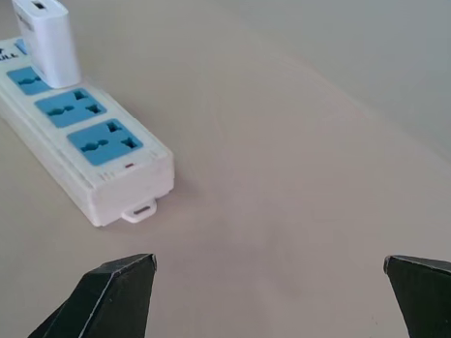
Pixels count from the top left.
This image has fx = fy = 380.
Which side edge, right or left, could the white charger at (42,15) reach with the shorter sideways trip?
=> Left
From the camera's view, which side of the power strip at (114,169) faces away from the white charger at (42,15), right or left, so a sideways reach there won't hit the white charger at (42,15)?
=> Right
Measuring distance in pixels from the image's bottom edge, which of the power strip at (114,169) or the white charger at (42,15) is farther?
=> The white charger
